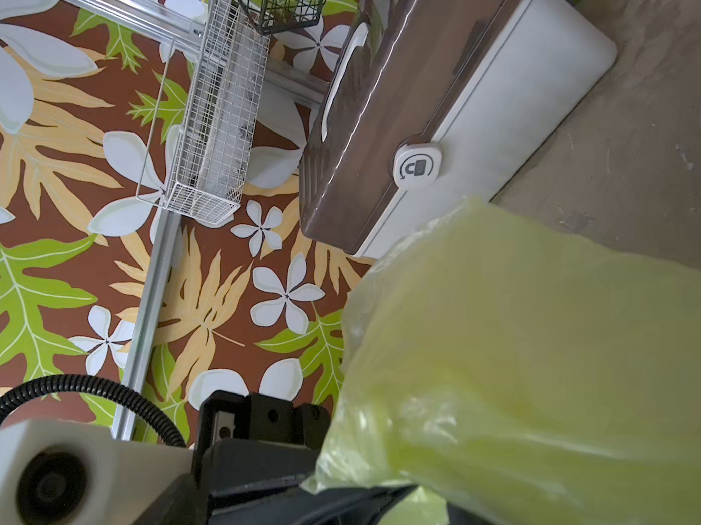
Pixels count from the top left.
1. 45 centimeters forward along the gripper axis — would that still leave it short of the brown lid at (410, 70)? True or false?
False.
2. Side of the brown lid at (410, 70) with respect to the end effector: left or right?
Going by the photo, right.
